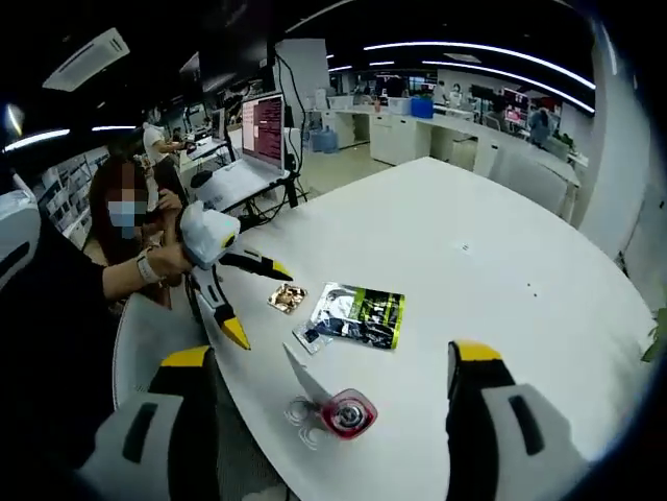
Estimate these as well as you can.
The red-topped cap located at x=349, y=414 has a depth from the camera of 13 cm.
The range offset of the surface at x=267, y=294 beyond the surface at x=409, y=403 is 19 cm.
The distance from the laptop located at x=260, y=136 to the gold foil packet located at x=286, y=299 is 51 cm.
A string stretched from the red-topped cap located at x=349, y=414 to the surface at x=381, y=363 would measure 19 cm.
Relative to the camera, the gold foil packet located at x=286, y=299 sits at a depth of 43 cm.
The 3D distance between the surface at x=349, y=157 and the surface at x=216, y=192 comes to 293 cm.
